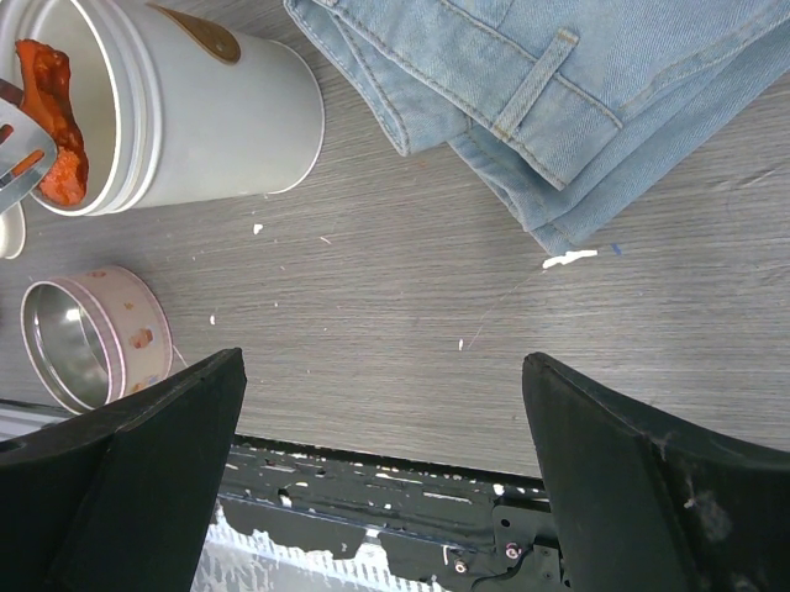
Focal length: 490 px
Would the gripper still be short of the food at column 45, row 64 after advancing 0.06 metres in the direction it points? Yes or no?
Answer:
Yes
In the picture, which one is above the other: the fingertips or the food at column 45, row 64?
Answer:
The food at column 45, row 64
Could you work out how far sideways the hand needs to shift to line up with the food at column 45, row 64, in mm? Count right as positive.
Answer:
-152
